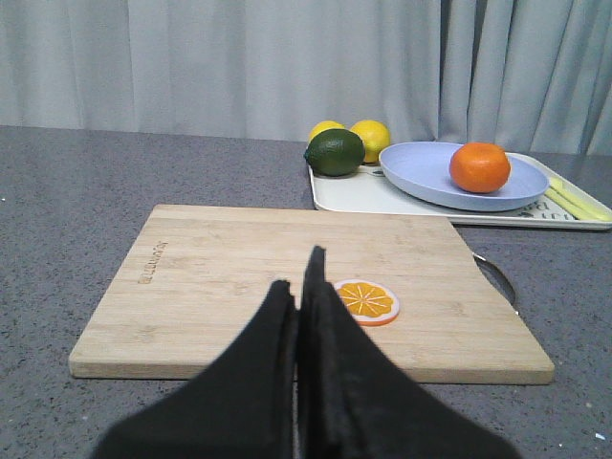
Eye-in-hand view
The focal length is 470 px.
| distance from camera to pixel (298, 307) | 37.5 centimeters. |
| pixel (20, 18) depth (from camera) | 73.9 centimeters. |
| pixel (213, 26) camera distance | 75.4 centimeters. |
